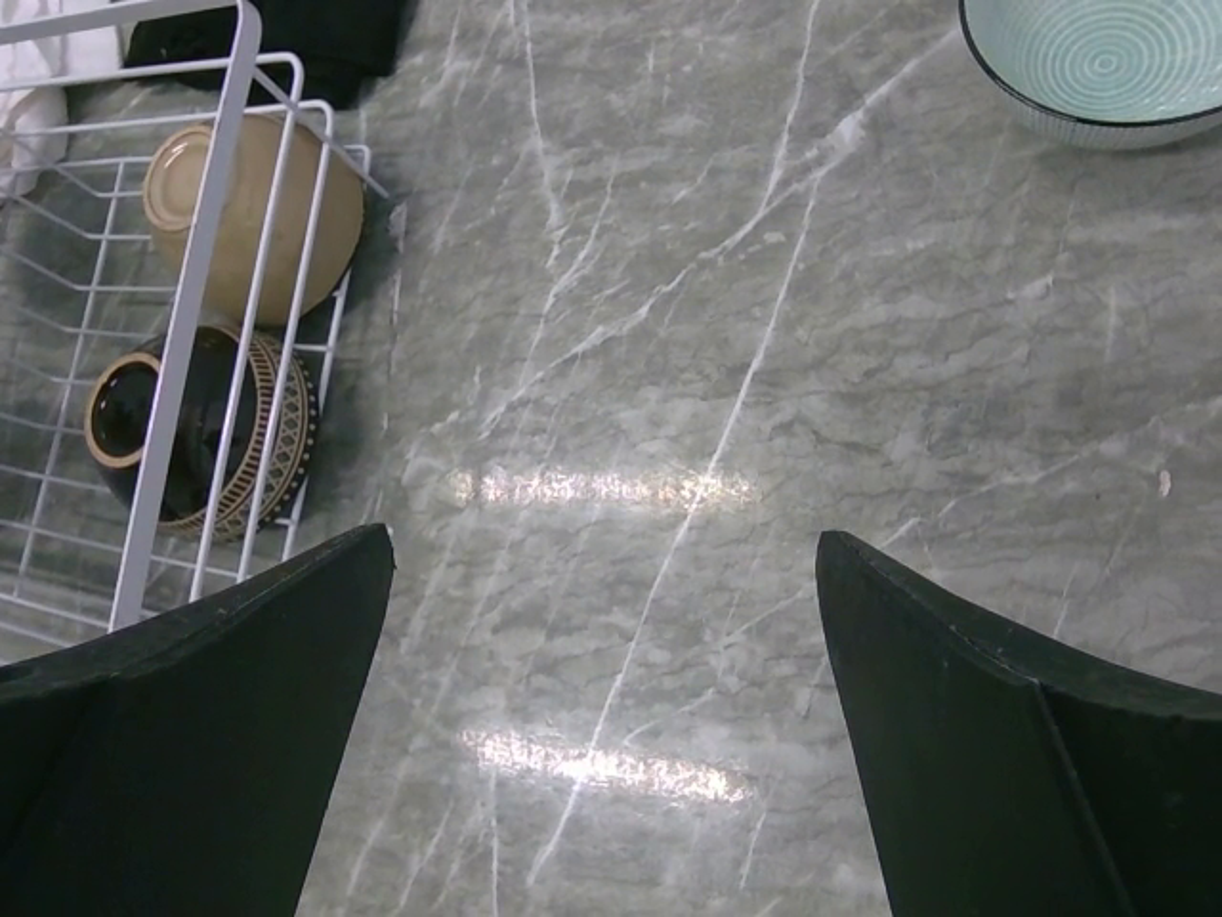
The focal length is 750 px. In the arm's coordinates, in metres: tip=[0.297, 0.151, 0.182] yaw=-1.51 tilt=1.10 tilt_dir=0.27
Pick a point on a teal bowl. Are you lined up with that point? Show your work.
Teal bowl: pixel (1104, 75)
Where the gripper would land if it went straight down: (776, 571)
Gap right in the picture ~ 0.132 m
Gap up in the picture ~ 0.181 m
Picture right, in the arm's axes = (cos(yaw), sin(yaw)) = (cos(-1.51), sin(-1.51)) = (0.061, -0.998)
Picture up, in the arm's axes = (-sin(yaw), cos(yaw)) = (0.998, 0.061)
Move = gap right * picture right + gap up * picture up = 0.132 * (0.061, -0.998) + 0.181 * (0.998, 0.061) = (0.189, -0.121) m
Goal = tip + move = (0.297, 0.151) + (0.189, -0.121) = (0.486, 0.030) m
Length of the move = sqrt(0.189**2 + (-0.121)**2) = 0.224 m
Lined up (within 0.02 m)? 0.224 >= 0.02, so no
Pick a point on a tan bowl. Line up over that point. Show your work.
Tan bowl: pixel (176, 170)
Where the gripper would land if it went straight down: (776, 571)
Gap right in the picture ~ -0.260 m
Gap up in the picture ~ 0.188 m
Picture right, in the arm's axes = (cos(yaw), sin(yaw)) = (cos(-1.51), sin(-1.51)) = (0.061, -0.998)
Picture up, in the arm's axes = (-sin(yaw), cos(yaw)) = (0.998, 0.061)
Move = gap right * picture right + gap up * picture up = -0.260 * (0.061, -0.998) + 0.188 * (0.998, 0.061) = (0.172, 0.271) m
Goal = tip + move = (0.297, 0.151) + (0.172, 0.271) = (0.469, 0.422) m
Length of the move = sqrt(0.172**2 + 0.271**2) = 0.321 m
Lined up already (within 0.02 m)? 0.321 >= 0.02, so no
